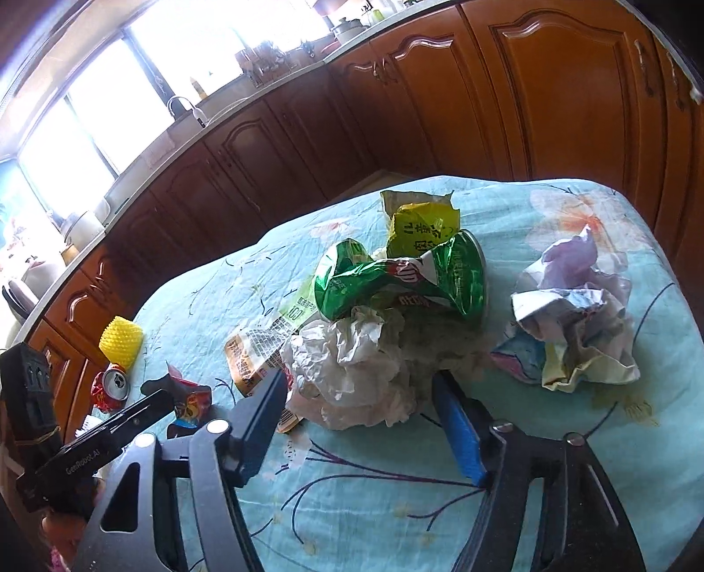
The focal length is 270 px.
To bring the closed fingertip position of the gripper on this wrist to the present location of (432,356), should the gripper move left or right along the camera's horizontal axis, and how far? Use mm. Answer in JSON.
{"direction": "right", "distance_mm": 37}

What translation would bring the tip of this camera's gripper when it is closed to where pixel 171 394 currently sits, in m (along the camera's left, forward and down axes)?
(0.131, 0.020, 0.028)

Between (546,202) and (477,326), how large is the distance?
0.128m

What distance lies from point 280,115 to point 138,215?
88.6 centimetres

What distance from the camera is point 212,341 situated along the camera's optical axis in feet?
0.820

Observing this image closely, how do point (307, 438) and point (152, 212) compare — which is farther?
point (152, 212)

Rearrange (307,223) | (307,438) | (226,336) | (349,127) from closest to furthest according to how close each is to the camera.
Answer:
(307,438)
(226,336)
(307,223)
(349,127)

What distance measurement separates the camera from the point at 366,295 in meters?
0.113

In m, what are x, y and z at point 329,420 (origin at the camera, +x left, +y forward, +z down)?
(0.013, 0.117, 0.056)

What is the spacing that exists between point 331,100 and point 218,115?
0.701m

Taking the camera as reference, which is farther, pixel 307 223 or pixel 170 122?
pixel 170 122

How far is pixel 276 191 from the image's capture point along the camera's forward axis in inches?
49.42

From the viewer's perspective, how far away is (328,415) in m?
0.116

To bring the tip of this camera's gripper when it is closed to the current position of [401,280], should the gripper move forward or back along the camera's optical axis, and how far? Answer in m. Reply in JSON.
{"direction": "back", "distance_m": 0.026}

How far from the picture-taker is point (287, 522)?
0.108m

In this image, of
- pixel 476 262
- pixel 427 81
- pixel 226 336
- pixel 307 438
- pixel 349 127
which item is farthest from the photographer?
pixel 349 127

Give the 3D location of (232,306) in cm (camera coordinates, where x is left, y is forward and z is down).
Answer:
(13.4, 27.1, 0.6)

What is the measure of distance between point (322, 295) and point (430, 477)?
9.7 cm

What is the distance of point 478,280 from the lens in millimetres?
106

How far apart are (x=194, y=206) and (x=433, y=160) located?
113.8 cm

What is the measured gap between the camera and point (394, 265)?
0.333 ft

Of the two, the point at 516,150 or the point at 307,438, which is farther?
the point at 516,150

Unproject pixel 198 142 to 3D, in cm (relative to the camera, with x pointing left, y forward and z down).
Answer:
(75.6, 95.9, -75.8)

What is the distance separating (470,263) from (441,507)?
0.350 feet

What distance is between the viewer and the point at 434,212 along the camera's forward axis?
0.426ft

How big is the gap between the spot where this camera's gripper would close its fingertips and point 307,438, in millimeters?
52

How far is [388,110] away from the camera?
2.971 ft
